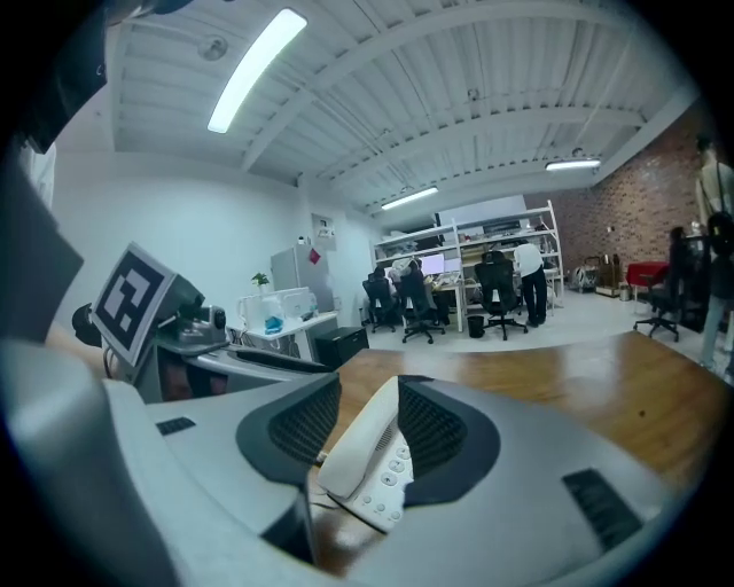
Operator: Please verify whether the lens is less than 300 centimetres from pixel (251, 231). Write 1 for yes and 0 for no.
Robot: 1
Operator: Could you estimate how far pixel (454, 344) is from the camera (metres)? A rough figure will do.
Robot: From the viewpoint of this photo, pixel (454, 344) is 2.00 metres away.
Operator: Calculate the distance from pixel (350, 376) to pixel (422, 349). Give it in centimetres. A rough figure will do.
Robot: The estimated distance from pixel (422, 349) to pixel (350, 376) is 184 centimetres.
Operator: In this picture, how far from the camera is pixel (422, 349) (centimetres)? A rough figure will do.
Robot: The z-distance from the camera to pixel (422, 349) is 206 centimetres.
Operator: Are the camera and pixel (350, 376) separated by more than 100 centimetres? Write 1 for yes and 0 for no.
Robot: 0
